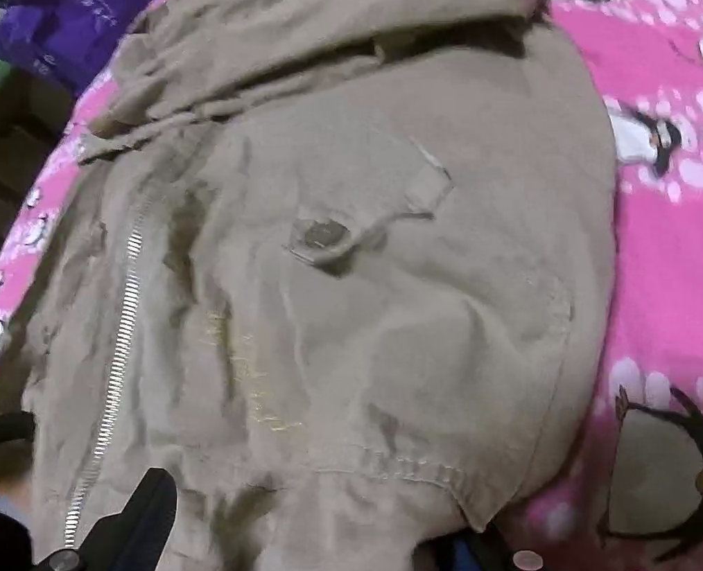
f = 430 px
I'd like to know the distance between point column 172, row 34 and point column 16, row 132. (Unit: centimetres)
Answer:
239.7
Point column 279, row 417 — depth? (Unit: centimetres)
Answer:
13.7
What is the distance between the camera and point column 316, row 562? (Unit: centimetres)
Answer:
8.7
How much distance separates the camera from point column 16, row 132? (Unit: centimetres)
Answer:
179.1
Depth to point column 40, row 192, please. (Unit: centimetres)
Answer:
47.4
Which would the camera see as farther away: point column 171, row 346 or point column 593, row 206?
Answer:
point column 171, row 346
How far does point column 172, row 34 lie from the point of view of this shot? (Unit: centimetres)
Answer:
29.8
